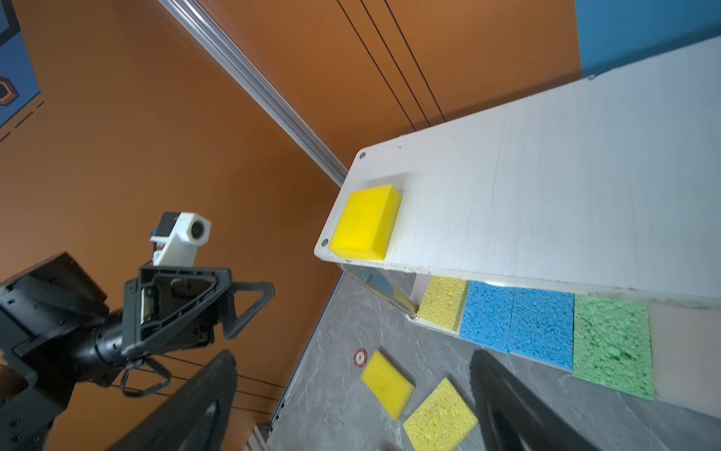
Question: For horizontal alignment with the stationary gripper, must the green sponge at (612, 332) be moved to the left?
Answer: Yes

Question: in this photo, which way does the blue sponge at (489, 301) have to slide to end up at the green sponge at (612, 332): right or left?
Answer: Right

Question: Say the robot moves its gripper 200 mm forward in the direction it's pointing. Would the fingertips end up past where they'd be level with the blue sponge at (489, 301)?
Answer: No

